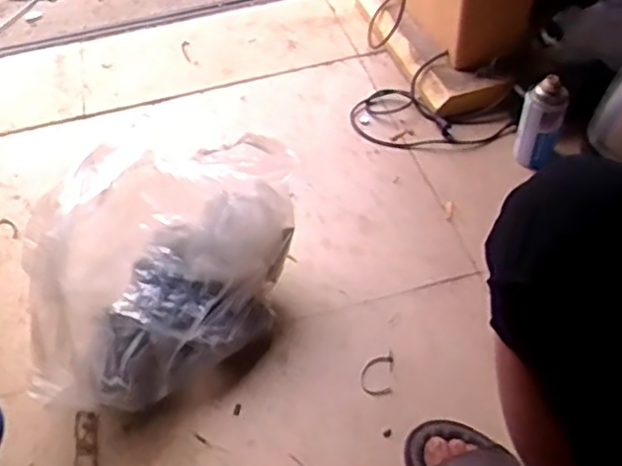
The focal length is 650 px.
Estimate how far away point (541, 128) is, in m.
1.058
